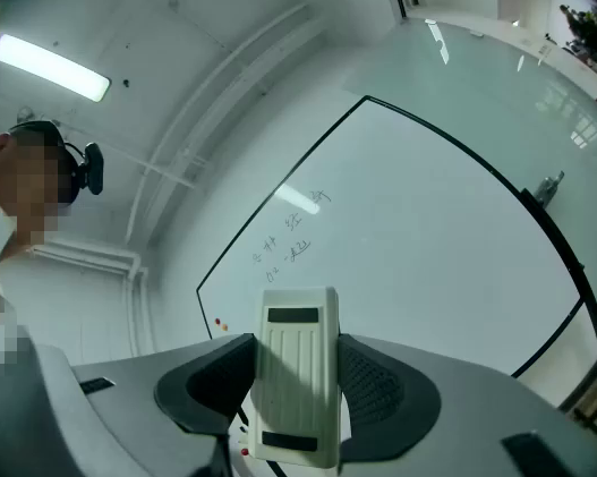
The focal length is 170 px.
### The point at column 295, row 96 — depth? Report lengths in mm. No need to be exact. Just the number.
1381

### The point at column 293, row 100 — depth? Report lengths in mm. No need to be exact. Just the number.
1369

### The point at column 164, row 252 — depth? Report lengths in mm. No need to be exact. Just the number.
2042

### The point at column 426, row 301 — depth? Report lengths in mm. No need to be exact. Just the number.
311

